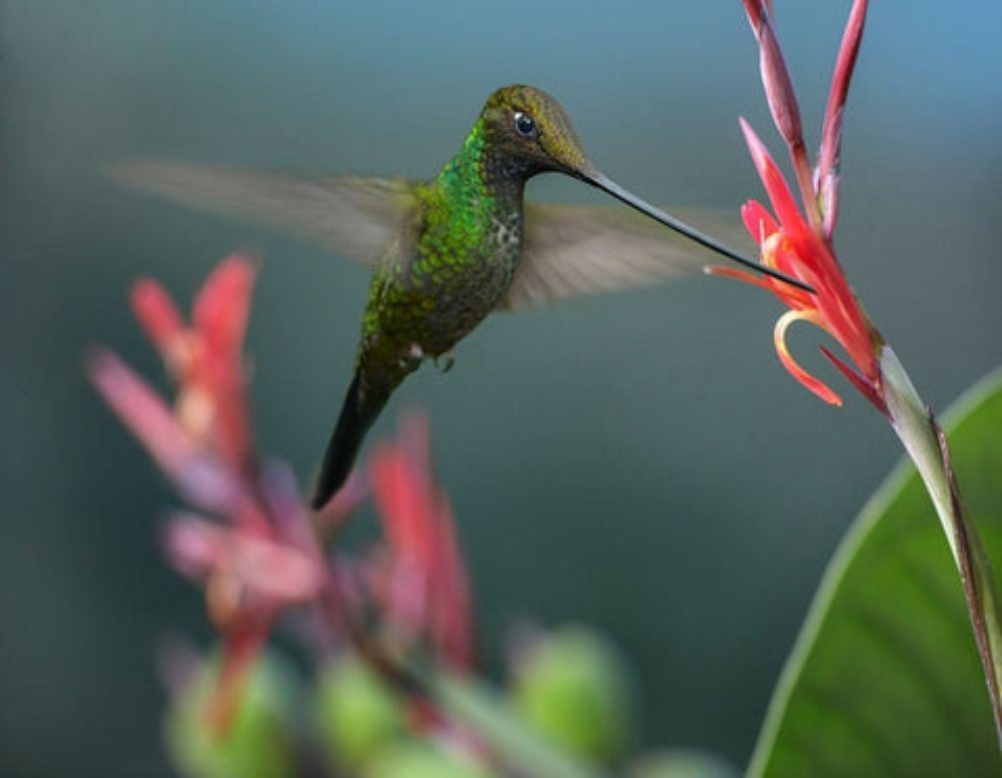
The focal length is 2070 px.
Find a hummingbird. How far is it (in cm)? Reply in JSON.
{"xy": [447, 240], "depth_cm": 51.3}
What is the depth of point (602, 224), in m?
0.527
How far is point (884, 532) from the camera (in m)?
0.658
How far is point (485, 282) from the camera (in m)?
0.491
